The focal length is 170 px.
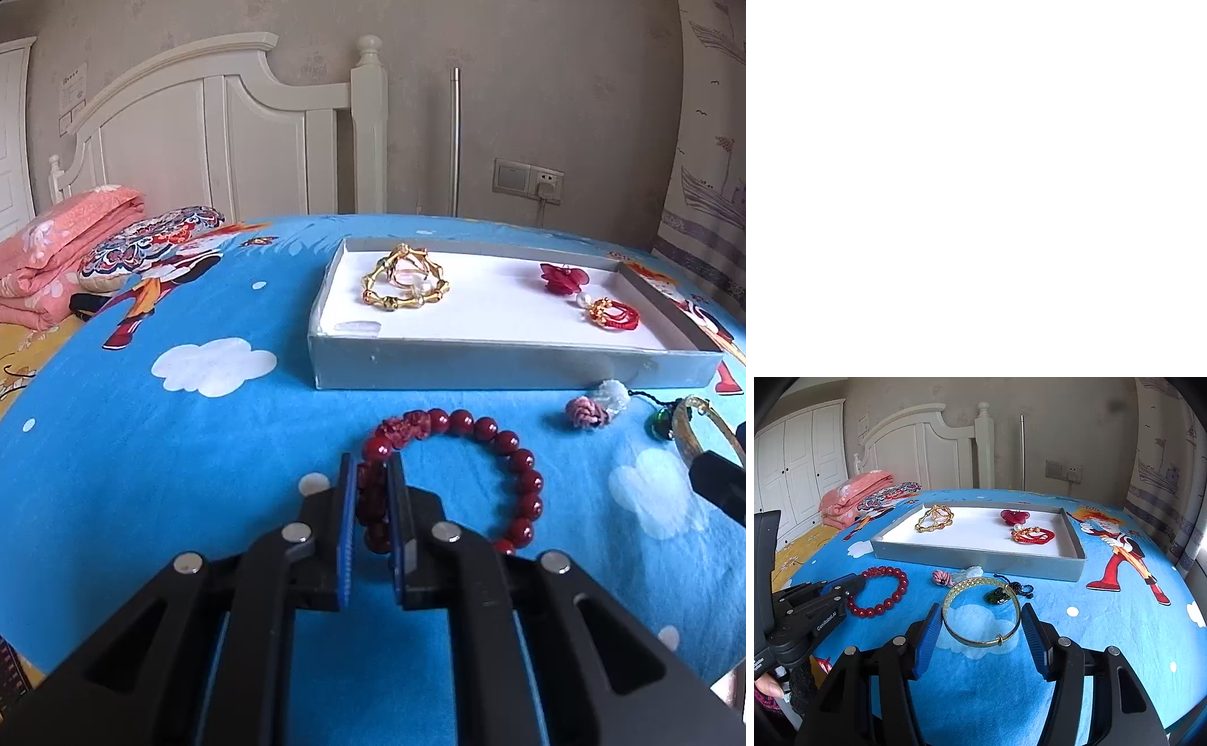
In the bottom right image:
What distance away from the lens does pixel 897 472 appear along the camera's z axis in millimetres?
1054

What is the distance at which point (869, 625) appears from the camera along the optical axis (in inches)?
5.63

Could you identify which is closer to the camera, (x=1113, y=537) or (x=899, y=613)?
(x=899, y=613)

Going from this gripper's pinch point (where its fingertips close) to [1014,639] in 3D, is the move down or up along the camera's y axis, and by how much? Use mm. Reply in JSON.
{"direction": "down", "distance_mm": 24}

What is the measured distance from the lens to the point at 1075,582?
0.590 feet

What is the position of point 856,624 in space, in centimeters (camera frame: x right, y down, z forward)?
(-13.2, 6.3, 14.2)

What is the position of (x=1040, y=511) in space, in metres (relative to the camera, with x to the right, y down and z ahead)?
(0.109, -0.099, 0.301)

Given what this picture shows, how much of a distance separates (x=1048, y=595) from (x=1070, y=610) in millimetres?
29

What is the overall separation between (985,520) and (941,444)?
0.802 m

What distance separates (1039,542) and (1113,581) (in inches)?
4.68

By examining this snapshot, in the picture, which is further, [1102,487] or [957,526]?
[1102,487]

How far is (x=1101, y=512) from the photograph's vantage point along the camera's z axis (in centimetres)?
37.5

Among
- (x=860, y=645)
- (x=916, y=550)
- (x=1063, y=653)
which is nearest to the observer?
(x=1063, y=653)

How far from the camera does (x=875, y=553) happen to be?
23.4 centimetres

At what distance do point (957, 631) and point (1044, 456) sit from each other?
2.687ft

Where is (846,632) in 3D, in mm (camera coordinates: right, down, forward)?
(-143, 71, 133)

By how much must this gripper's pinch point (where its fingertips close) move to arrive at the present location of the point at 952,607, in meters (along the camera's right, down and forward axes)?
(-0.029, 0.005, 0.034)

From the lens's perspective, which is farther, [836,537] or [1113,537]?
[836,537]

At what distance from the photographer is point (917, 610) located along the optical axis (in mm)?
161

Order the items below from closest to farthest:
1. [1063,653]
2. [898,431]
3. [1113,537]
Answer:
1. [1063,653]
2. [1113,537]
3. [898,431]

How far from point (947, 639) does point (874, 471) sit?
1.341 metres

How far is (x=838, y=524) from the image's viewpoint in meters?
0.869

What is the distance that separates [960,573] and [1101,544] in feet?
0.775

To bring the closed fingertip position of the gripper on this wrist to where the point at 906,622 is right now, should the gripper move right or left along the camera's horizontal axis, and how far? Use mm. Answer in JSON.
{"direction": "left", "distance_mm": 73}

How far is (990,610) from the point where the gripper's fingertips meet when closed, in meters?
0.031

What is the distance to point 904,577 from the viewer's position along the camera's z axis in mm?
192

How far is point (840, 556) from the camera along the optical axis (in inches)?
10.17
